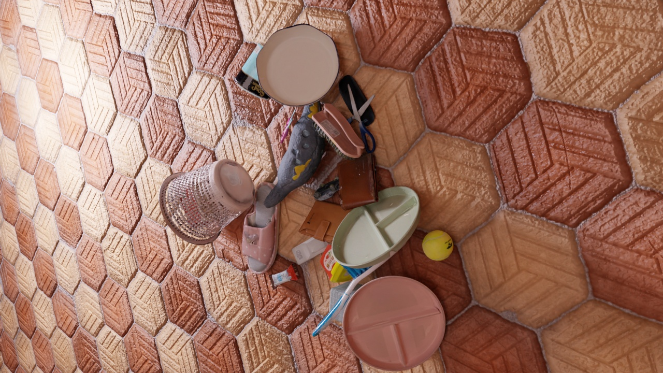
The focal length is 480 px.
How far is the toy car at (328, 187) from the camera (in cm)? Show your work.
Edge pixels: (314, 197), (339, 184)
Real span ≈ 7.1 cm
Span in pixels = √((339 − 314)² + (197 − 184)²) = 28 px
Distance = focal length × real span ÷ span in pixels = 480 × 7.1 ÷ 28 = 121.7 cm
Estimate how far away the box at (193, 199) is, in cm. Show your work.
Edge pixels: (192, 170), (192, 227)
Real span ≈ 17.4 cm
Span in pixels = 227 − 170 = 57 px
Distance = focal length × real span ÷ span in pixels = 480 × 17.4 ÷ 57 = 146.5 cm
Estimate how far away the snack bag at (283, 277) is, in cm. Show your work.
Edge pixels: (271, 280), (297, 270)
Real span ≈ 8.0 cm
Span in pixels = √((297 − 271)² + (280 − 270)²) = 28 px
Distance = focal length × real span ÷ span in pixels = 480 × 8.0 ÷ 28 = 137.1 cm
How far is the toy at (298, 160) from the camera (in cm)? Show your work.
Edge pixels: (317, 101), (275, 205)
Real span ≈ 28.3 cm
Span in pixels = √((317 − 275)² + (205 − 101)²) = 112 px
Distance = focal length × real span ÷ span in pixels = 480 × 28.3 ÷ 112 = 121.3 cm
